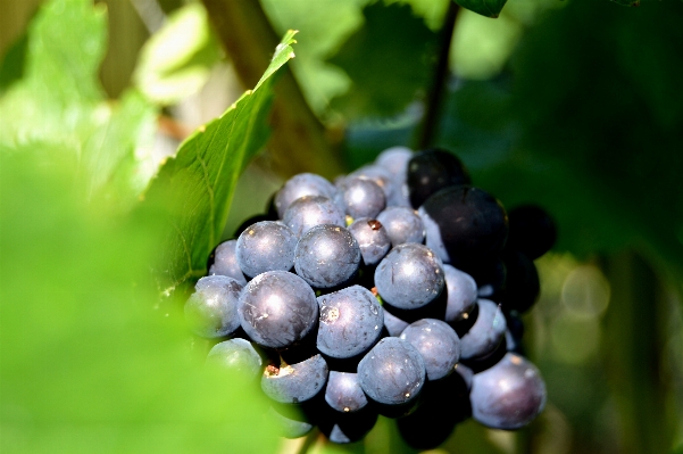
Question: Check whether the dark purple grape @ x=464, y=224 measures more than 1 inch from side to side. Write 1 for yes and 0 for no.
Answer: 0

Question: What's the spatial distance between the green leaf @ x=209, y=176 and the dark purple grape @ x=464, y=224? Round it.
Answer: About 2 inches

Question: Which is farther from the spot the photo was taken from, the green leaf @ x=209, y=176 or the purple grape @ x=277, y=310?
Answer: The green leaf

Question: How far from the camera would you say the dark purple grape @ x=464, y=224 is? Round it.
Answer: About 7 inches

